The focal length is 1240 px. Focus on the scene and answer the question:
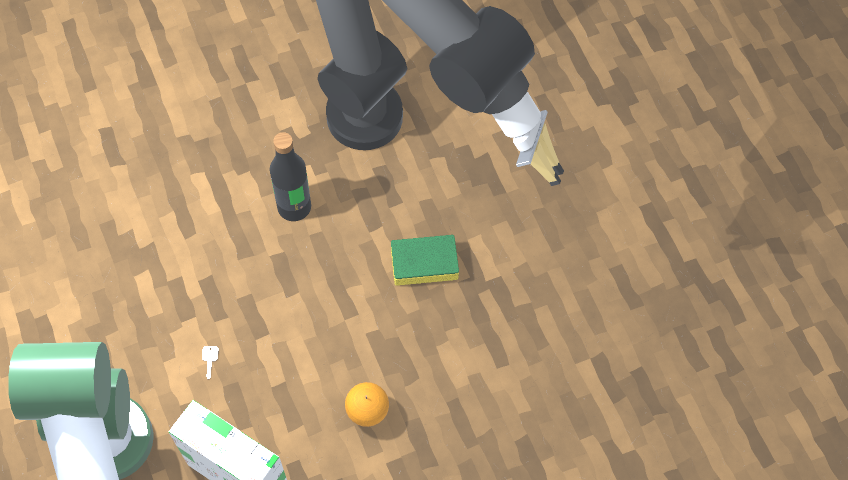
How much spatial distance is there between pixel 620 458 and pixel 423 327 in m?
0.388

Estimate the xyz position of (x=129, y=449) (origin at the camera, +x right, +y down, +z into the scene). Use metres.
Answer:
(-0.464, 0.330, 1.956)

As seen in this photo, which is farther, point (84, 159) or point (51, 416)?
point (84, 159)

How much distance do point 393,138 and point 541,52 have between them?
1.100 ft

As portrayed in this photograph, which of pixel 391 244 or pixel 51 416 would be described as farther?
pixel 391 244

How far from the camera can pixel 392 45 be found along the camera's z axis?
2.098 m

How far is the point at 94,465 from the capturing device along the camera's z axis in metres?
1.709

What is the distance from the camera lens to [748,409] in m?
2.037

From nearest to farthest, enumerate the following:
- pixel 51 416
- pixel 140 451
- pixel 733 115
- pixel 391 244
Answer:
pixel 51 416
pixel 140 451
pixel 391 244
pixel 733 115

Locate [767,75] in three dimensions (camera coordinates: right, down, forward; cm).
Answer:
(64.1, -30.7, 231.5)

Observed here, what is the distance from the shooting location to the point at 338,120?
2218 mm

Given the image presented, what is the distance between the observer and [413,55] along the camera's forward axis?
7.616 ft

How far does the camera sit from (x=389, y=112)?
2.227m

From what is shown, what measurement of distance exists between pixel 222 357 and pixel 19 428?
34.1 centimetres

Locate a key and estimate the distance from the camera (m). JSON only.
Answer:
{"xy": [209, 357], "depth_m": 2.057}

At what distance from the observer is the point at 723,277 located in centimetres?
213.8

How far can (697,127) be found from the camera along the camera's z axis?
2265 millimetres

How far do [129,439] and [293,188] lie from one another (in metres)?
0.482
